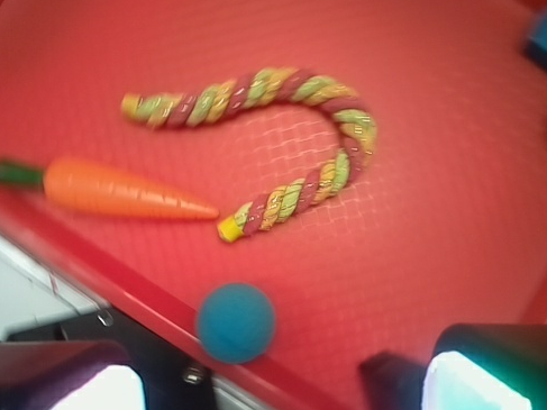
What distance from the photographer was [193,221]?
0.220m

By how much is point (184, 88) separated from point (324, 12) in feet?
0.327

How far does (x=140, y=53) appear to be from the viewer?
22.7 centimetres

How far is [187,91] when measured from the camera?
227 millimetres

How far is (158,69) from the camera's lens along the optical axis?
0.227 m

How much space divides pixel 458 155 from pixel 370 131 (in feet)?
0.198

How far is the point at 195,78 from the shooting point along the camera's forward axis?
0.228 m

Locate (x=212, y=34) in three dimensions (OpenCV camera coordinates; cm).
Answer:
(-3.7, -10.5, 23.1)

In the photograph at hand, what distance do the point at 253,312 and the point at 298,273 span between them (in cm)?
4.5

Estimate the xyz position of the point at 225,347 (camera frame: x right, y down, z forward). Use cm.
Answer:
(-2.4, 7.2, 18.1)

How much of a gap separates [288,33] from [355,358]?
8.07 inches

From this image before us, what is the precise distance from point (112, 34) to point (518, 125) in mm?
264

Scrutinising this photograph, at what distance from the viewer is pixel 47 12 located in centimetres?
22.5

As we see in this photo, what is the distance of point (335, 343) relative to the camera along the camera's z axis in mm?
220

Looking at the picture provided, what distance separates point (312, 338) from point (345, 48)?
0.591ft

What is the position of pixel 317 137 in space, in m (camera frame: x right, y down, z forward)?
(0.027, -0.041, 0.229)

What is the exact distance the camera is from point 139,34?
0.228m

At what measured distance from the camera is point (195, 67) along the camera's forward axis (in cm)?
22.8
